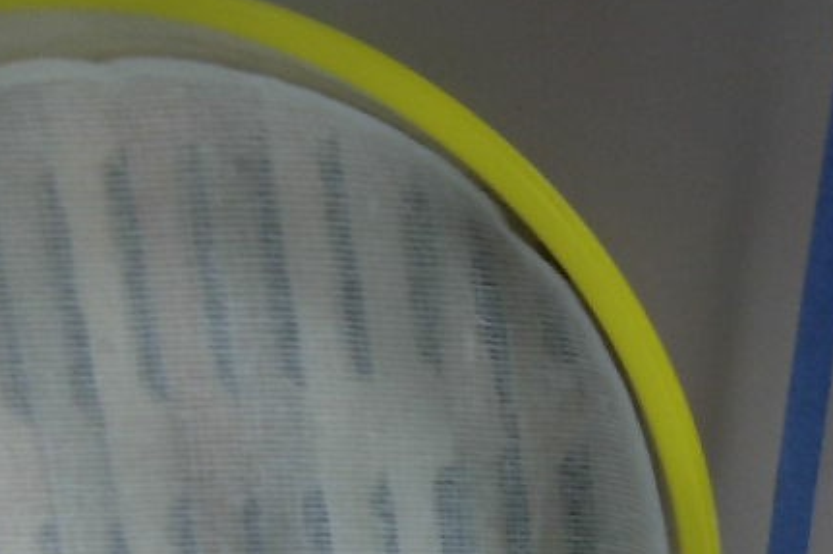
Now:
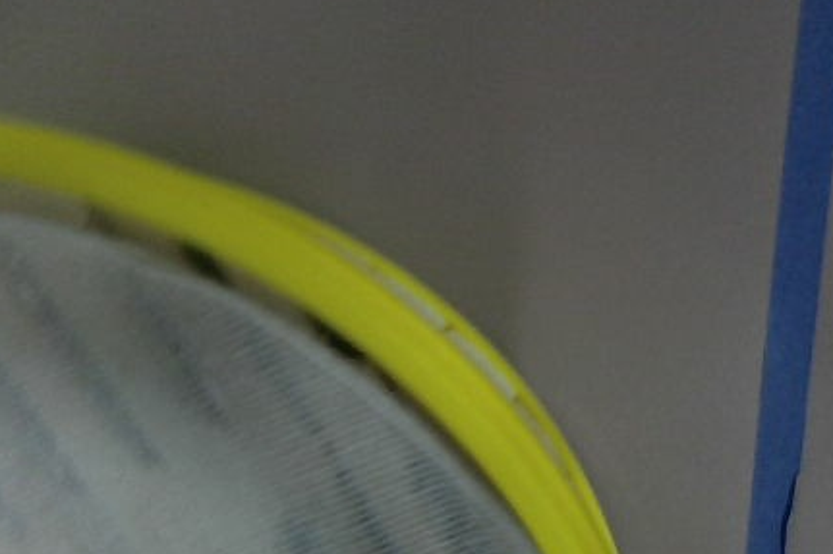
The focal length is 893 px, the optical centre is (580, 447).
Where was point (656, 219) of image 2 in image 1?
[690, 349]
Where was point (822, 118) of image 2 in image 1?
[832, 272]
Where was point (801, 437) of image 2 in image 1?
[806, 537]
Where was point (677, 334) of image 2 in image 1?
[704, 447]
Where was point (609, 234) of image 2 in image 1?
hidden
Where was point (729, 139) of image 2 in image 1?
[754, 286]
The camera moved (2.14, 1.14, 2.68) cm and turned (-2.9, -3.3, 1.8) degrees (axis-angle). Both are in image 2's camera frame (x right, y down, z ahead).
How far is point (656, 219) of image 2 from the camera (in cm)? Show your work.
Same point in image 1: (690, 349)
Lens distortion: small
Corrected for the turn = (690, 349) rotated by (2.9, 3.3, -1.8) degrees = (740, 298)
Shift in x = 740 - 656 = 84 px
Pixels from centre = 740 - 580 = 160 px
Depth = (focal length * move right - pixels from centre * move ahead) / shift = (893 * 2.14 - 160 * 2.68) / 84 = (1911.02 - 428.8) / 84 = 1482.22 / 84 = 17.6 cm
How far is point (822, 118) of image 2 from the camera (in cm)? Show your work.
Same point in image 1: (832, 272)
Lens distortion: small
Corrected for the turn = (832, 272) rotated by (2.9, 3.3, -1.8) degrees = (885, 212)
Shift in y = 212 - 118 = 94 px
Pixels from centre = 212 - 447 = -235 px
Depth = (focal length * move down - pixels from centre * move ahead) / shift = (893 * 1.14 - (-235) * 2.68) / 94 = (1018.02 - (-629.8)) / 94 = 1647.82 / 94 = 17.5 cm
